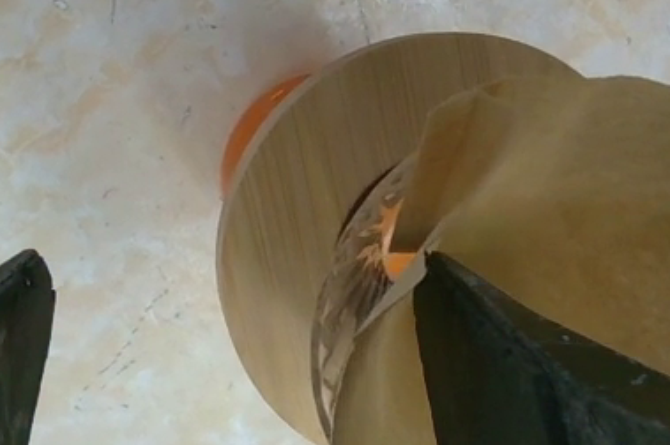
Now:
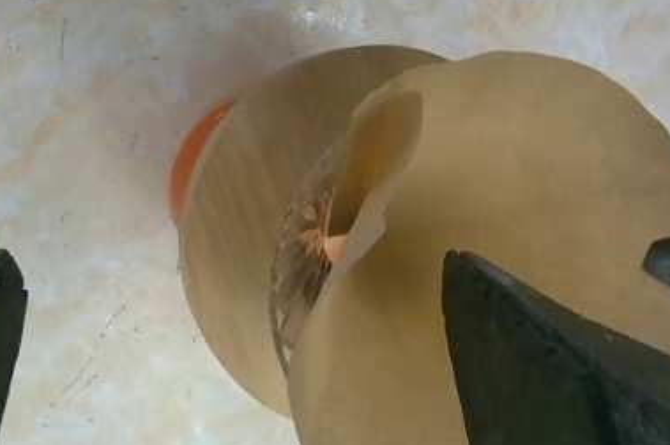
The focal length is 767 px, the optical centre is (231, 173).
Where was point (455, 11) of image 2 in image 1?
out of view
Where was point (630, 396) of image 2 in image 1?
on the gripper
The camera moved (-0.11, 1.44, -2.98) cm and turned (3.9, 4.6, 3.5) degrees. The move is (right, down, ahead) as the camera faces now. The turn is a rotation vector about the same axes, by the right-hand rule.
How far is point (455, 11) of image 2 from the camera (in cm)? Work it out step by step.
Same point in image 1: out of view, so can't triangulate
Estimated depth: about 38.3 cm
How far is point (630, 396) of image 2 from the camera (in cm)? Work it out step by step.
Same point in image 1: it moves with the camera, so can't triangulate
Estimated depth: about 8.0 cm
